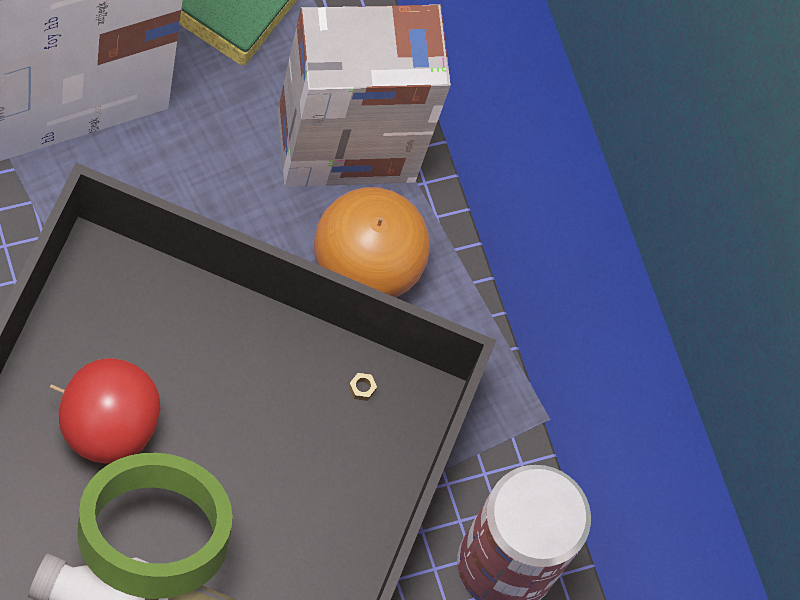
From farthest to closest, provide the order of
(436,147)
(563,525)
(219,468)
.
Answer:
1. (436,147)
2. (219,468)
3. (563,525)

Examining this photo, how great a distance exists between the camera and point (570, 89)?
2.516 meters

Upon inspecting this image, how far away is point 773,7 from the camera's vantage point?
2.017 meters

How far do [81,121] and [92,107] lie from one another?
1.9 centimetres

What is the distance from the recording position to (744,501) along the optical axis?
2.350 meters

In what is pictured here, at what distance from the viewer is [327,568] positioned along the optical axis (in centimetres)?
165.7

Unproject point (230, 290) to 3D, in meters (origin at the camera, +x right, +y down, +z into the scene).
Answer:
(-0.115, -0.006, 1.718)

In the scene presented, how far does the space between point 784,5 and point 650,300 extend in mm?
510

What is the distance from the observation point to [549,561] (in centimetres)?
155.8

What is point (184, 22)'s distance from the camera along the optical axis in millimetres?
1780

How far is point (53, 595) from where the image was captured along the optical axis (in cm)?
158.2

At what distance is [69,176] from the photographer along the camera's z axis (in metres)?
1.653

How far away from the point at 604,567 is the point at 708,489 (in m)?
0.130

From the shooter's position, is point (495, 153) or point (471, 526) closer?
point (471, 526)

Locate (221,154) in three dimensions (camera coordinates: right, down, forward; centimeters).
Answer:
(-12.4, -10.1, 175.7)

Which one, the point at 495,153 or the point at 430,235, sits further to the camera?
the point at 495,153

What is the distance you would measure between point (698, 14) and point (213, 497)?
785 millimetres
